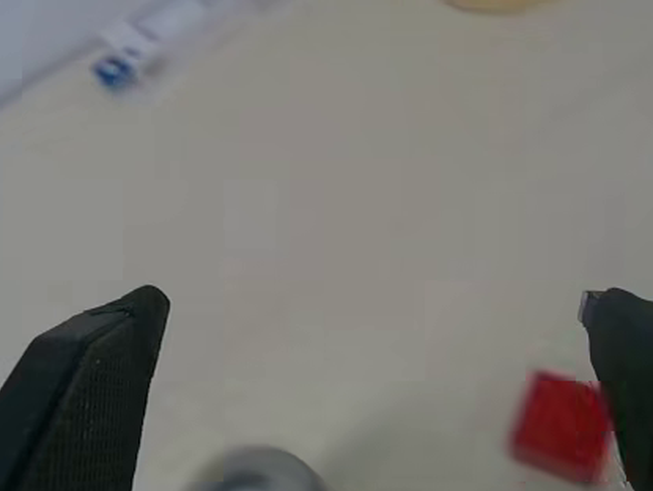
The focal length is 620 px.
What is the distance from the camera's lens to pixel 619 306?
91 mm

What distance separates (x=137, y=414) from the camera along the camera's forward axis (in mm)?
89

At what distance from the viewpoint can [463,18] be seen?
17.07 inches

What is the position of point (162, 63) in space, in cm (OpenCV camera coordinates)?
(-13.7, -15.2, 52.0)

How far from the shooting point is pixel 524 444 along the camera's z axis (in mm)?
214

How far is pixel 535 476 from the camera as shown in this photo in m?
0.220

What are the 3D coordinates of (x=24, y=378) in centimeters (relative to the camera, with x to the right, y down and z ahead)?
(-3.4, 1.5, 6.9)

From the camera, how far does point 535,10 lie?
16.23 inches

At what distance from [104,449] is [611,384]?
7.2cm

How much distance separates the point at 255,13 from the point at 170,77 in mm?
94

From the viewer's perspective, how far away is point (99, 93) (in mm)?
533

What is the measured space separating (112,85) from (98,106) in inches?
0.85

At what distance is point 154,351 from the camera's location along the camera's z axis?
10.0 cm

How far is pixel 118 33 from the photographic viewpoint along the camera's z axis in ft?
1.801

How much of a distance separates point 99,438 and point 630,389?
7.1 cm

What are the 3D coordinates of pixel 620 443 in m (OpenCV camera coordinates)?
(0.042, 0.029, 0.089)
